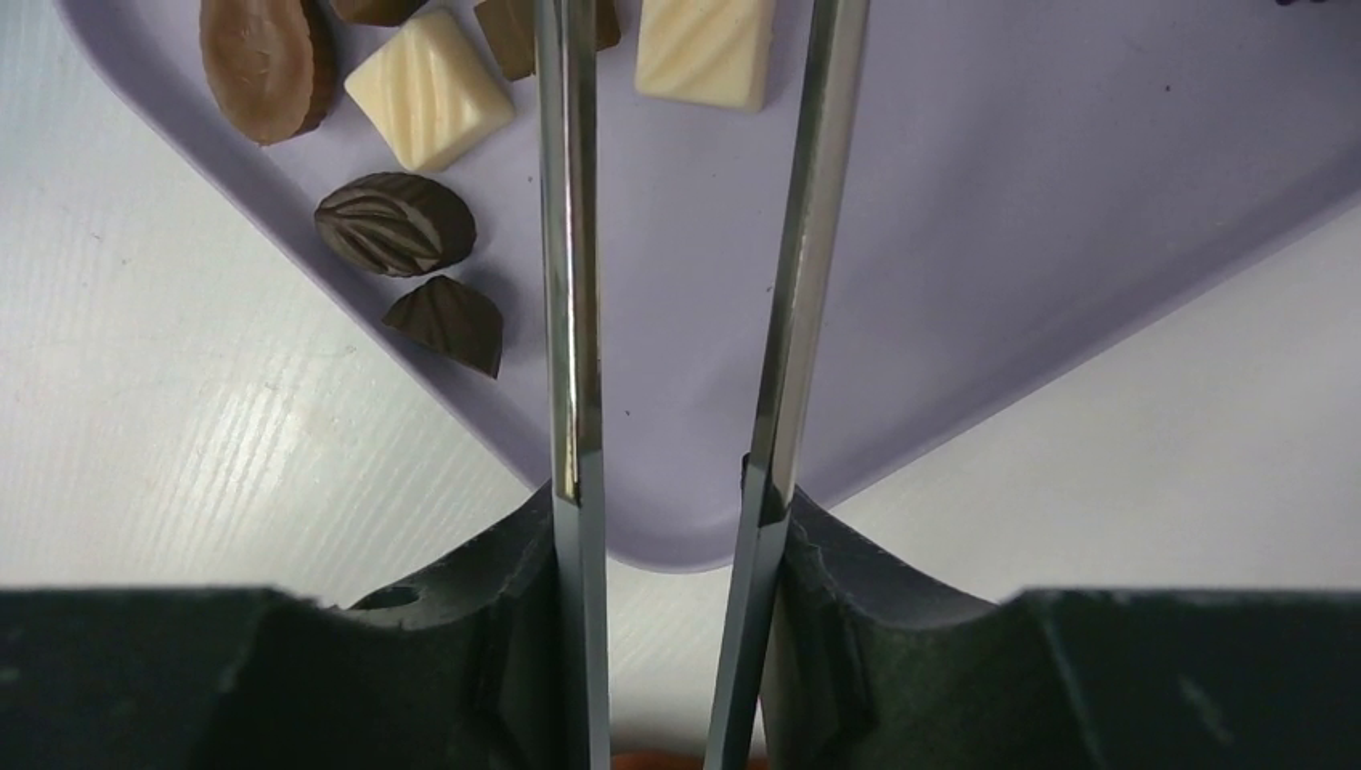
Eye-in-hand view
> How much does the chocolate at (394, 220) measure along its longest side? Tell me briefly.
I'd guess 37 mm.
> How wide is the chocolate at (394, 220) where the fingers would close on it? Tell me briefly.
I'd estimate 24 mm.
